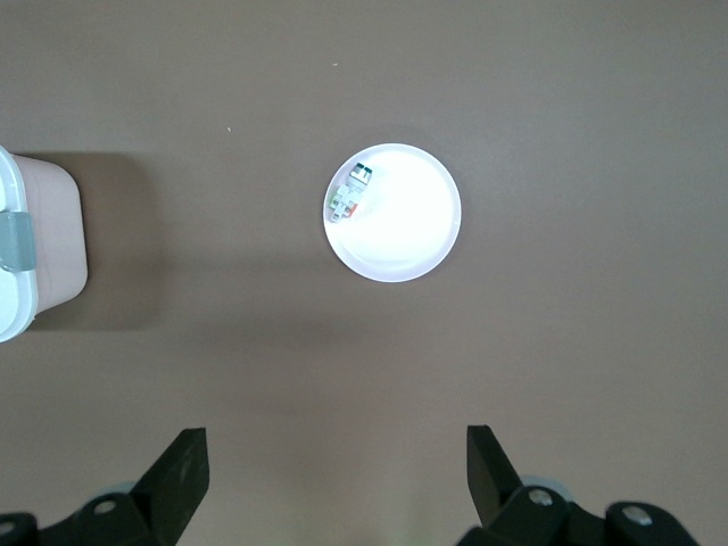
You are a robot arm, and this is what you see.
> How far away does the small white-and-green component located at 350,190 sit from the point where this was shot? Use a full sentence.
The camera is 57.8 cm from the small white-and-green component located at 350,190.
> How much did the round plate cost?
The photo doesn't show what the plate cost, so I can't tell.
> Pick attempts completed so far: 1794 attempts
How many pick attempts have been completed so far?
1794 attempts
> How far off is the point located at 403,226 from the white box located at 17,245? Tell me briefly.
Looks like 45.4 cm.
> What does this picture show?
It shows a gripper's view of a plain surface with a white plate holding a small part, and a pale latched container at the side.
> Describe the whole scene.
A round white plate with a small pale piece near its left edge sits on a plain grey-brown surface. Part of a pale container with a blue-grey latch is at the left edge, casting a shadow. Two black gripper fingers reach in from the bottom corners.
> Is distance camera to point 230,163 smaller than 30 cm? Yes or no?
No.
